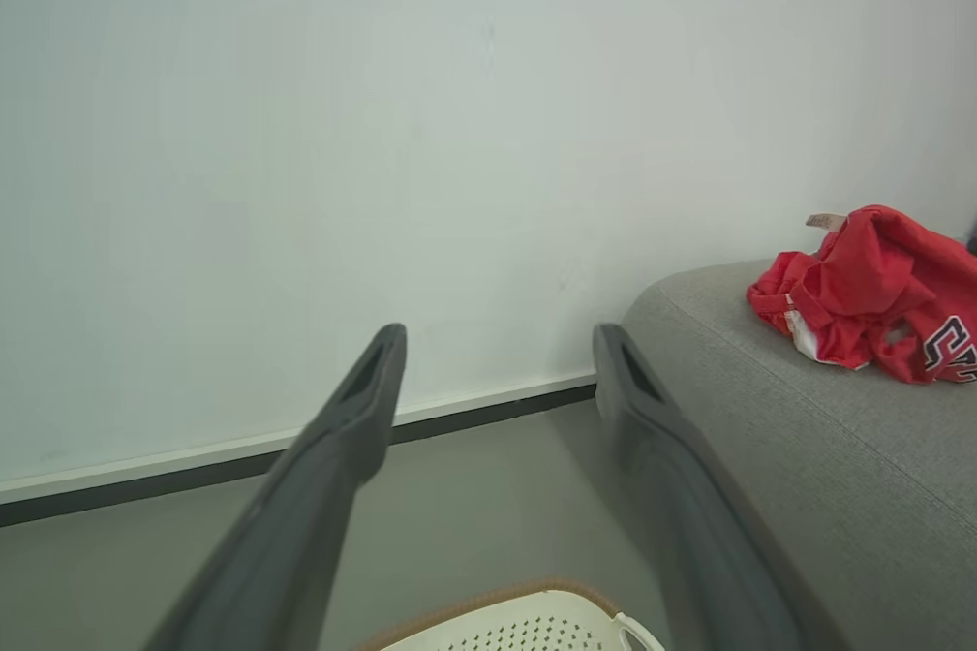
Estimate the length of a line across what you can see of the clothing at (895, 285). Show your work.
Actual size ≈ 14.0 cm
Opposite edges: (853, 369), (924, 228)
Apparent size = √((924 − 853)² + (369 − 228)²) = 158 px
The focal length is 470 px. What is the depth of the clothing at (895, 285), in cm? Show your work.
Distance = focal length × actual size / apparent size = 470 × 14.0 / 158 = 41.6 cm
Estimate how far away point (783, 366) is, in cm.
47.6
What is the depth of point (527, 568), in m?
0.61
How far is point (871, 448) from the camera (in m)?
0.40
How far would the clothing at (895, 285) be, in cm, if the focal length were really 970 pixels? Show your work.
Distance = focal length × actual size / apparent size = 970 × 14.0 / 158 = 85.9 cm
